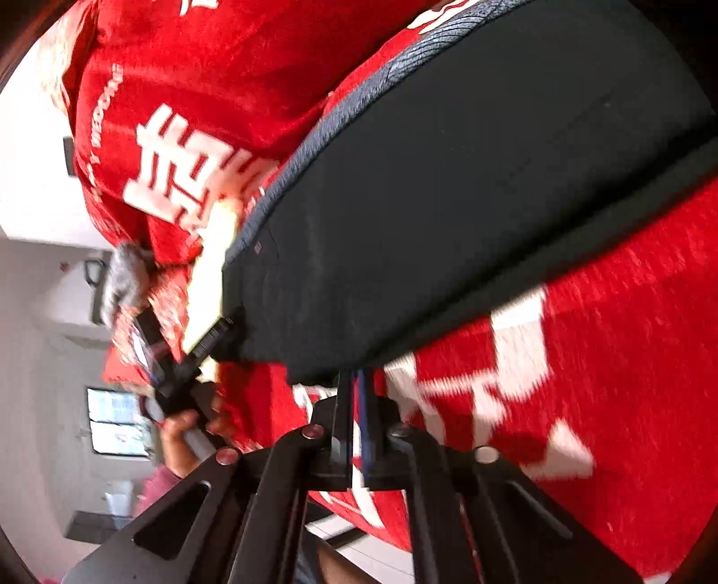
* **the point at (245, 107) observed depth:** 32.2 cm
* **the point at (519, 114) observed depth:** 7.5 cm
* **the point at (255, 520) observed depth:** 4.6 cm
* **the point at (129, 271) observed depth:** 59.8 cm
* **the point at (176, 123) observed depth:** 33.0 cm
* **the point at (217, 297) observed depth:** 44.6 cm
